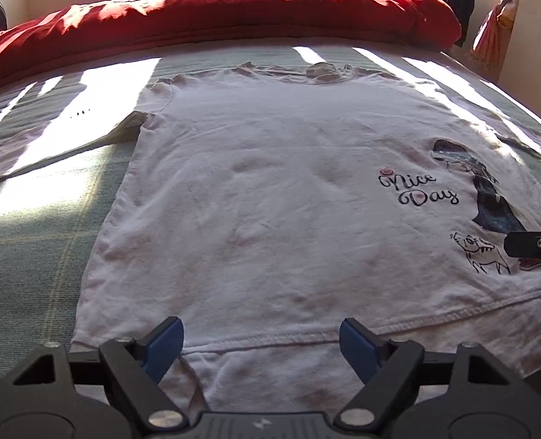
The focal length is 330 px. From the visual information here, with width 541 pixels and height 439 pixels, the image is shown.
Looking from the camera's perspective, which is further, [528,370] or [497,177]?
[497,177]

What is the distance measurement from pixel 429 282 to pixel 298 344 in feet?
0.326

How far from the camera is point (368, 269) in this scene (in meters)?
0.199

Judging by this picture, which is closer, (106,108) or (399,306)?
(399,306)

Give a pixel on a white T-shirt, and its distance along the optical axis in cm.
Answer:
(265, 195), 24.7 cm

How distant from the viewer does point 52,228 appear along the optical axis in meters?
0.216

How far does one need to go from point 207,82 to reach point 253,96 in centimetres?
9.9

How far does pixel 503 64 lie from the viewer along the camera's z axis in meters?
1.468

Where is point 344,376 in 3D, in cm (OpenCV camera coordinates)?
(3.8, 7.8, 14.7)

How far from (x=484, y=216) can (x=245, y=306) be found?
22.4 cm

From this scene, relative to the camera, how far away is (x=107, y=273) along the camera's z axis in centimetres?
17.9

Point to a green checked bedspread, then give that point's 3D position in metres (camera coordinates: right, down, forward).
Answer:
[3,266], at (-0.199, 0.030, 0.181)

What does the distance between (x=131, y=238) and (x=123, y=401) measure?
0.511 feet

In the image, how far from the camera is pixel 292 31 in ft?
2.429

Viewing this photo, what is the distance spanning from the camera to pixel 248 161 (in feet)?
0.917

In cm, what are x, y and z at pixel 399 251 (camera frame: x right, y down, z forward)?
(8.9, 2.1, 21.2)

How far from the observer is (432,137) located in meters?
0.341

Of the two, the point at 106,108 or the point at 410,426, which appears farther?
the point at 106,108

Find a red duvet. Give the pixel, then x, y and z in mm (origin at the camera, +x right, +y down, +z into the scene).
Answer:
(195, 17), at (-177, -498, 670)

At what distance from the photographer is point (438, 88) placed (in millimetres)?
485
